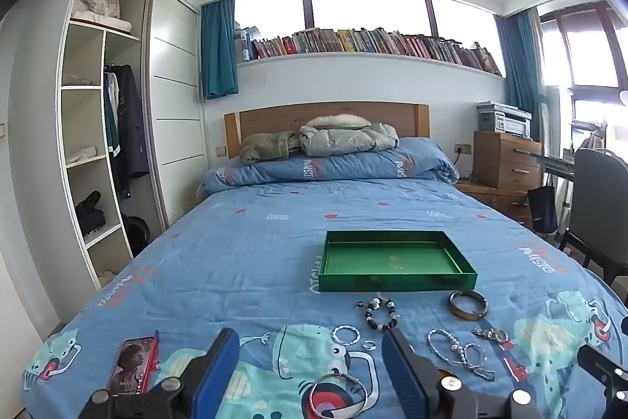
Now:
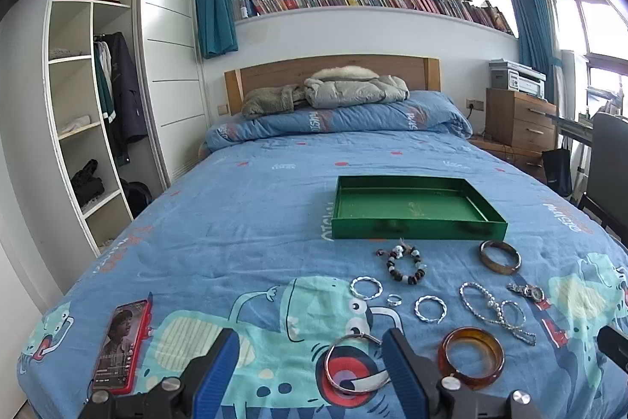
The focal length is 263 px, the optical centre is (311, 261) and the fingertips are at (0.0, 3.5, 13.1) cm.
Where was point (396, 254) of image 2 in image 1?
[373, 306]
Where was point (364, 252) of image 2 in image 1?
[346, 304]
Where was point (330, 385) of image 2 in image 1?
[313, 414]
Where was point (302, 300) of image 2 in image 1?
[292, 345]
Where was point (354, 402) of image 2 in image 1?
out of view
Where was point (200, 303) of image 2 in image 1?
[204, 343]
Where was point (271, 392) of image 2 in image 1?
out of view
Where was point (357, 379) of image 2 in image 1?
[336, 409]
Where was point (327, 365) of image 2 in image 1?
[311, 398]
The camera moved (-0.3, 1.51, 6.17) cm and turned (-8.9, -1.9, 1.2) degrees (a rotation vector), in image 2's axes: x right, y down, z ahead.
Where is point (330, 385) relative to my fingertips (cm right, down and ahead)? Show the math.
Match in image 1: (313, 414)
Lens distortion: too large to triangulate
Depth by eye ≈ 23.1 cm
Right of the camera ≈ 1.8 cm
Down from the camera ≈ 11.9 cm
From the fingertips = (right, down, depth) − fingertips = (1.8, 11.9, 23.1) − (0.0, 3.5, 13.1) = (1.8, 8.4, 10.0) cm
Between the fingers? no
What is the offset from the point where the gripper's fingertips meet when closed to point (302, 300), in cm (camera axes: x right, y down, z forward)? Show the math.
Match in image 1: (292, 345)
Lens distortion: small
With the camera's turn undone = (292, 345) rotated by (8.9, 1.9, -1.2) degrees = (303, 302)
Parallax in y = 302 − 300 = 2 px, too small to triangulate
Depth by eye ≈ 31.6 cm
Right of the camera = (x − centre x) × depth / focal length = (302 − 311) × 31.6 / 263 = -1.1 cm
Down from the camera = (y − centre y) × depth / focal length = (300 − 261) × 31.6 / 263 = 4.7 cm
From the fingertips = (right, down, depth) − fingertips = (-1.1, 4.7, 31.6) − (0.0, 3.5, 13.1) = (-1.1, 1.2, 18.5) cm
Between the fingers? no
